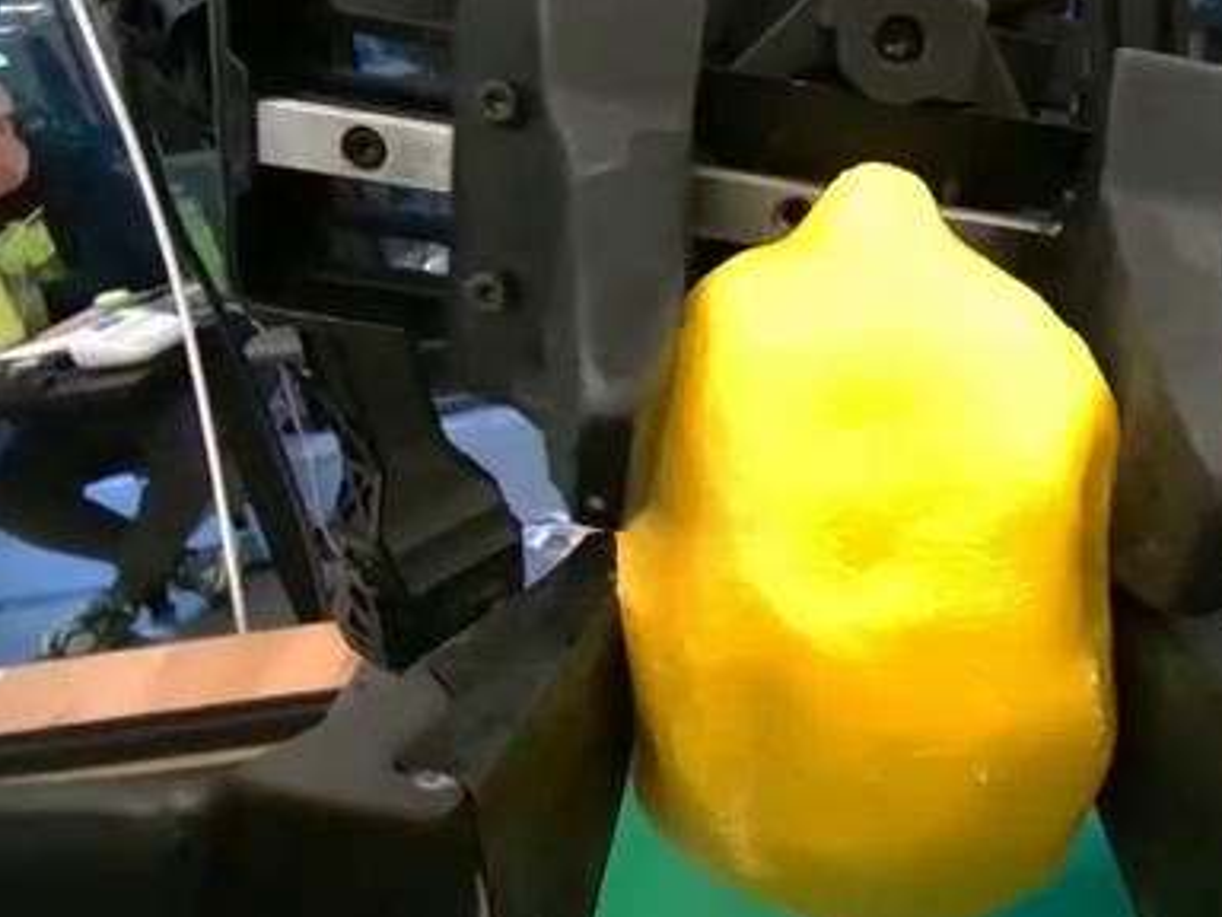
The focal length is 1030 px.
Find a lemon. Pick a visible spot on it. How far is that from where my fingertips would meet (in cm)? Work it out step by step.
Where the fingertips would meet: pixel (865, 583), depth ≈ 11.0 cm
Lemon: pixel (863, 539), depth ≈ 8.4 cm
Forward = object depth - fingertip depth = 8.4 - 11.0 = -2.6 cm
Right of the fingertips ≈ -0.2 cm
Down from the fingertips ≈ -0.8 cm
Total distance = √(forward² + right² + down²) = √((-2.6)² + (-0.2)² + (-0.8)²) = 2.7 cm
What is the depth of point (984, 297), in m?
0.092
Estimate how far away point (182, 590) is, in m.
2.670
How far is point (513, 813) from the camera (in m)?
0.063
